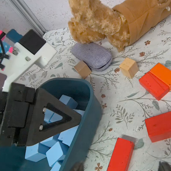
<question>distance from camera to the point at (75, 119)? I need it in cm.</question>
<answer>roughly 23.3 centimeters</answer>
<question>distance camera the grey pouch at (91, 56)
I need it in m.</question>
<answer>roughly 0.380 meters</answer>
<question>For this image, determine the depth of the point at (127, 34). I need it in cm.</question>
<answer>roughly 34.0 centimeters</answer>
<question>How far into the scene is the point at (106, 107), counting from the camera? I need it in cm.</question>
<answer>roughly 31.7 centimeters</answer>
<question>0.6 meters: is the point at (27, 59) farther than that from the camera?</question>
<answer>no</answer>
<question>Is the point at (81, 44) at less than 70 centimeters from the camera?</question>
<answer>yes</answer>
